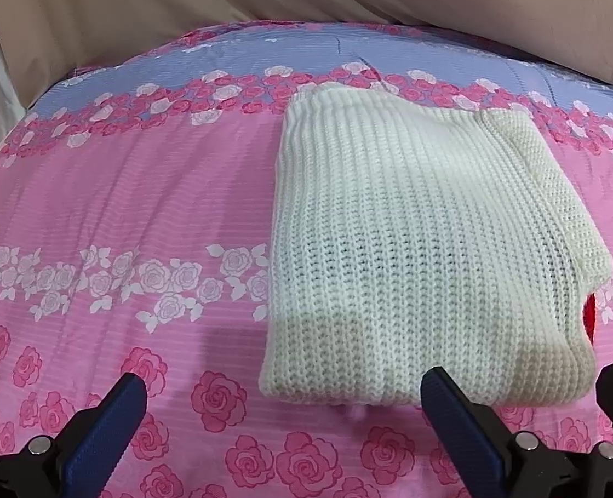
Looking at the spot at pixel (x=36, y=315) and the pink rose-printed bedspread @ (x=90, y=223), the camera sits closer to the spot at pixel (x=36, y=315).
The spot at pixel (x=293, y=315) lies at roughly 6.7in from the camera.
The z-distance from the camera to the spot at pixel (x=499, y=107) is 14.1in.
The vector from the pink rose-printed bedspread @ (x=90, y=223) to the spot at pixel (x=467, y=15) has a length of 25.5in.
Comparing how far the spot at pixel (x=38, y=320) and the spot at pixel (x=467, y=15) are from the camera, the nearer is the spot at pixel (x=38, y=320).
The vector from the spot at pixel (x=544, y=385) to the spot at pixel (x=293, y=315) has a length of 5.7in.
